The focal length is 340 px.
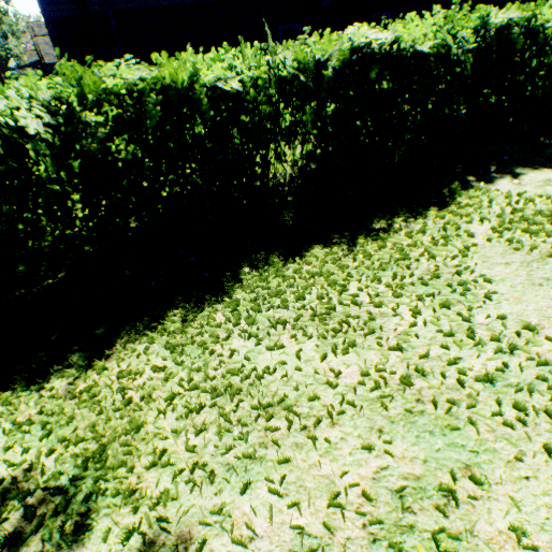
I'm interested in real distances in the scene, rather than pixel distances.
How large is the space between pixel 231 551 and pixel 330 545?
630mm

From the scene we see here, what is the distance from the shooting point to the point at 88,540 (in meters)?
2.17

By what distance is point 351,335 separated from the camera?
11.6ft

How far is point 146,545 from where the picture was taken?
2.13 metres

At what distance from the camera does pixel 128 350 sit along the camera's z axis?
359cm

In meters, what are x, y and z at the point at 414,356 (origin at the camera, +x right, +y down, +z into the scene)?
(1.28, 0.77, 3.31)

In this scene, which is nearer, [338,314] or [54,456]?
[54,456]

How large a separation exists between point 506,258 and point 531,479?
291 cm

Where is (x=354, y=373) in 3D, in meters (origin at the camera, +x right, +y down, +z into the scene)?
(0.71, 0.91, 3.17)

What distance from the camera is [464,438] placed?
2.61 metres

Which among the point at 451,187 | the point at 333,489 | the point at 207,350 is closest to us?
the point at 333,489

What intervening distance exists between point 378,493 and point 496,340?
1.94m

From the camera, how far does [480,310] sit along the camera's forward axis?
3.78m

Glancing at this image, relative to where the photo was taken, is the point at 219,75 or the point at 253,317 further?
the point at 219,75

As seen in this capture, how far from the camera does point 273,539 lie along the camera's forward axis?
2108 mm

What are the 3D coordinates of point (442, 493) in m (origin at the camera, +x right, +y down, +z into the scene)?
(1.11, 1.47, 2.30)

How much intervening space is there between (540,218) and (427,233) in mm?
1521

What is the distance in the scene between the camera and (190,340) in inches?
142

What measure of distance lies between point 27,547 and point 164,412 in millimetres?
1271

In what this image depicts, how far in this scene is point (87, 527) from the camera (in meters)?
2.20

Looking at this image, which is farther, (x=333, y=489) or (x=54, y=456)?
(x=54, y=456)

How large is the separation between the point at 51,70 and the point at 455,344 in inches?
2199

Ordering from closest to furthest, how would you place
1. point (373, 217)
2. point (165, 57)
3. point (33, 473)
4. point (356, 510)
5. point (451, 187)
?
point (356, 510) < point (33, 473) < point (165, 57) < point (373, 217) < point (451, 187)
